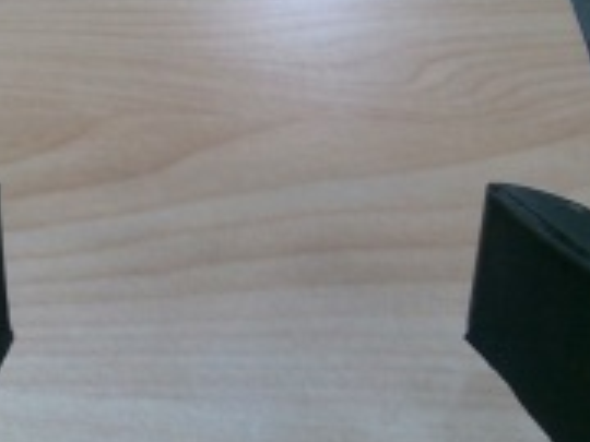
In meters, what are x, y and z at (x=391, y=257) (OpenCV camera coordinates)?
(0.024, 0.009, 0.188)

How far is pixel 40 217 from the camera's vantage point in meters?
0.186

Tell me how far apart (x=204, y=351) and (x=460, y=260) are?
0.069 m

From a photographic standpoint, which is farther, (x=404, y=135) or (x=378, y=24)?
(x=378, y=24)

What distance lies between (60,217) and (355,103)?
92 millimetres

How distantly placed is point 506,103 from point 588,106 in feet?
0.077

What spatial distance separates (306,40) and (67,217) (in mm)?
96

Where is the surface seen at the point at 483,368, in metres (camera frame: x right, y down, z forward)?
(0.042, 0.034, 0.174)

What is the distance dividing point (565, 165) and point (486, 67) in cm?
3.9

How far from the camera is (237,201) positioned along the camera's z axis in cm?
19.3

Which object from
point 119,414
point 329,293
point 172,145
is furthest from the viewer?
point 172,145

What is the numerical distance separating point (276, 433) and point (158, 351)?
33 mm

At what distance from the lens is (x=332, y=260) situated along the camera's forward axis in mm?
186

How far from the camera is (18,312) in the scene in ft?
0.561

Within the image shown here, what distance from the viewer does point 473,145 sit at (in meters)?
0.209

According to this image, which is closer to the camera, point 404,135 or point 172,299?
point 172,299

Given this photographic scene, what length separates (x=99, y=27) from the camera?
0.226 m

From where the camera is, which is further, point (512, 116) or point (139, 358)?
point (512, 116)

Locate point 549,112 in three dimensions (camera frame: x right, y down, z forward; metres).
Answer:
(0.072, -0.032, 0.218)

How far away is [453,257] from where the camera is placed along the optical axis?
0.189m

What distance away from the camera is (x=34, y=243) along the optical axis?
0.181 meters

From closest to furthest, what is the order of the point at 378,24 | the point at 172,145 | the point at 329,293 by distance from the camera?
1. the point at 329,293
2. the point at 172,145
3. the point at 378,24

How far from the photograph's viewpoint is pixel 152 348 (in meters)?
0.169
